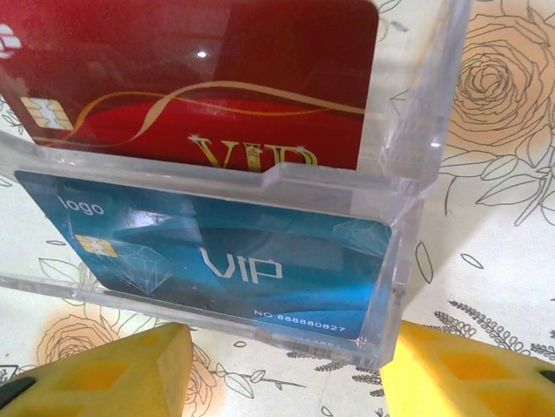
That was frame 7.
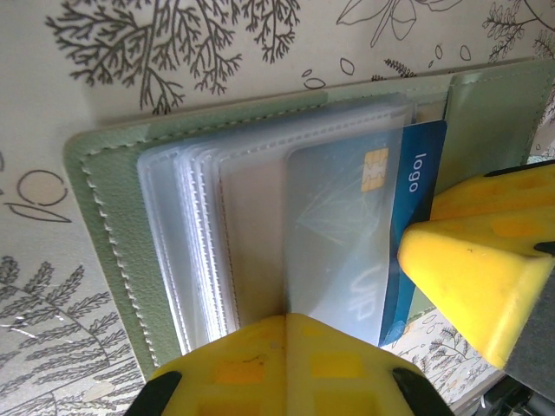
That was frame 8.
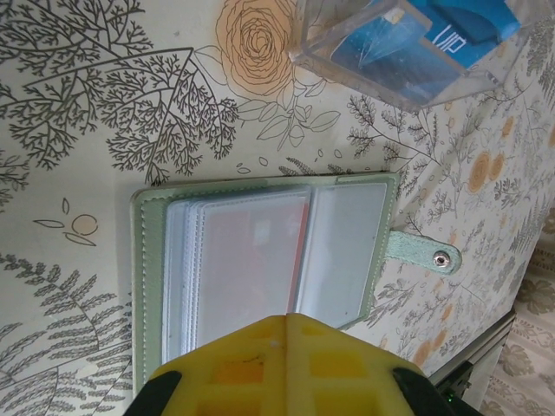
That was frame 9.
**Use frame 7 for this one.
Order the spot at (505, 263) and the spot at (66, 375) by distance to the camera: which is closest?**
spot at (66, 375)

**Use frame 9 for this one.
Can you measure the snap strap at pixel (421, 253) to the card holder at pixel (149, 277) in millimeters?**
177

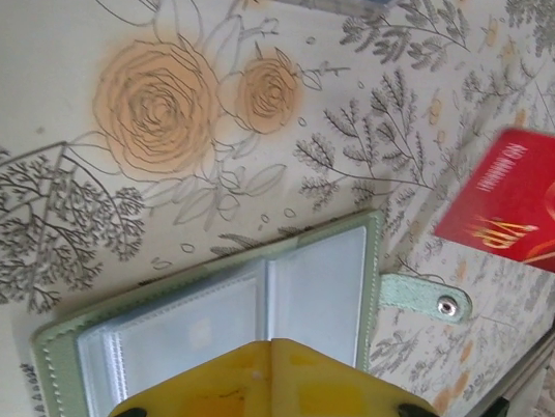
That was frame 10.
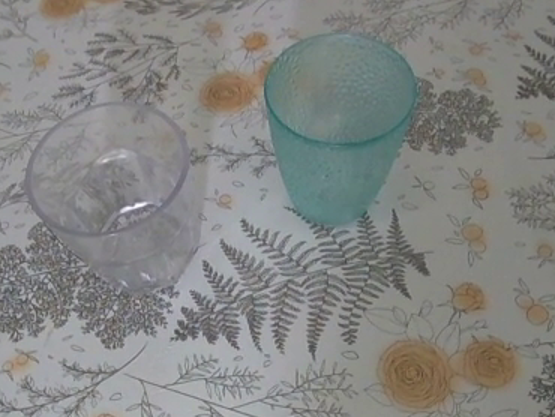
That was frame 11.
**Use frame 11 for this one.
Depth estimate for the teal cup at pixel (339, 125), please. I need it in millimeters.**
368

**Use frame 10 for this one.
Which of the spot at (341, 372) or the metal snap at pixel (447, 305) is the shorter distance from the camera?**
spot at (341, 372)

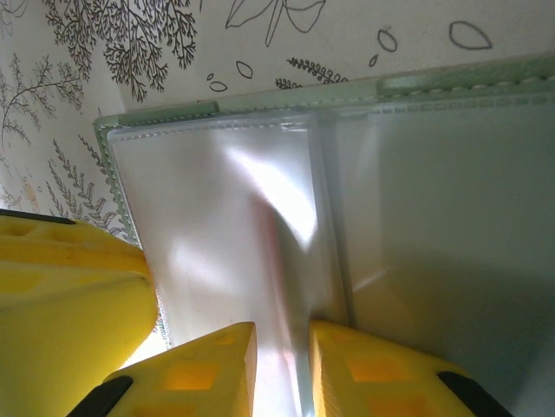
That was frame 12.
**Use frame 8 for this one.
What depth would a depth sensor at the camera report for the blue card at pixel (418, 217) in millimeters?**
106

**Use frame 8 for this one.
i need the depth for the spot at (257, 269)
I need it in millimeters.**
82

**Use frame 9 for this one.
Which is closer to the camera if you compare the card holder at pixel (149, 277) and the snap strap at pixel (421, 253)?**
card holder

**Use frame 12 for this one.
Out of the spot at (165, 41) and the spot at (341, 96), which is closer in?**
spot at (341, 96)

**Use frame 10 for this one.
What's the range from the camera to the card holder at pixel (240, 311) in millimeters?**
151

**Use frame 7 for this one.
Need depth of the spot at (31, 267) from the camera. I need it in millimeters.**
133

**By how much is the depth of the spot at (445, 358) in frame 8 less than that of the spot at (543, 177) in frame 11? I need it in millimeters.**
162

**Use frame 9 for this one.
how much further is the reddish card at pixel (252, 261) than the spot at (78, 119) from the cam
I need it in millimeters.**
45

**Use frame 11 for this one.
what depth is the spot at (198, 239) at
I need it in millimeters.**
362

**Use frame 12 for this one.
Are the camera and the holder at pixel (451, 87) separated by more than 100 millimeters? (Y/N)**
N

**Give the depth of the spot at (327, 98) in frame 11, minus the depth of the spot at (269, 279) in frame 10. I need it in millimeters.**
197

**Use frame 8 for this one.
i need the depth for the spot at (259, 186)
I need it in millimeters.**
72

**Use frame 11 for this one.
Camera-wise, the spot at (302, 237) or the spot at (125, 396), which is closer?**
spot at (125, 396)

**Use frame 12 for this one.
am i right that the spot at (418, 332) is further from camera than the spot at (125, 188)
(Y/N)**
N

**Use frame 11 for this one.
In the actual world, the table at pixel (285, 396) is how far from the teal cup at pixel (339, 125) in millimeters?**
166

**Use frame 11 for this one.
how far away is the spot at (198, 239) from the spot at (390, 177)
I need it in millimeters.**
132

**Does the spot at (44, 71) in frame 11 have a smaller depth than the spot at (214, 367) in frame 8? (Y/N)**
N

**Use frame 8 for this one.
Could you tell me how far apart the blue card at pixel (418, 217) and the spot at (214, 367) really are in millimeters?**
75

